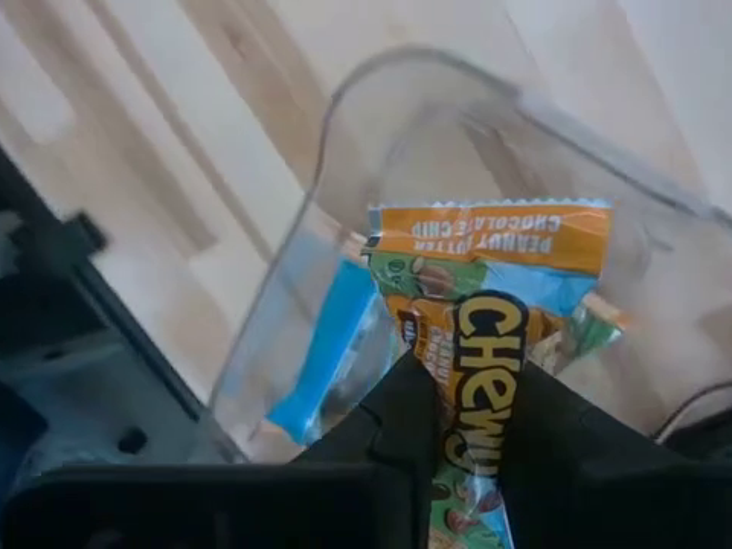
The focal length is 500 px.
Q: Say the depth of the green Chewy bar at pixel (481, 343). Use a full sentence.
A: The image puts the green Chewy bar at pixel (481, 343) at a depth of 8.0 cm.
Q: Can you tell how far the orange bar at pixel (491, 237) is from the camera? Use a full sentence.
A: The orange bar at pixel (491, 237) lies at roughly 8.1 cm from the camera.
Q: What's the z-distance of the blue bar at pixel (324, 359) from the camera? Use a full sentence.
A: Seen from the camera, the blue bar at pixel (324, 359) lies at a depth of 28.2 cm.
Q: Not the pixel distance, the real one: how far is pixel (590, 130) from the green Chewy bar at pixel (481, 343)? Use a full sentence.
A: The direct distance between pixel (590, 130) and the green Chewy bar at pixel (481, 343) works out to 20.1 cm.
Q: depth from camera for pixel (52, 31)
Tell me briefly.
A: The camera is separated from pixel (52, 31) by 28.1 cm.
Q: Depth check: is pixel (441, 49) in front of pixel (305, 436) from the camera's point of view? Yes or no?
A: Yes.
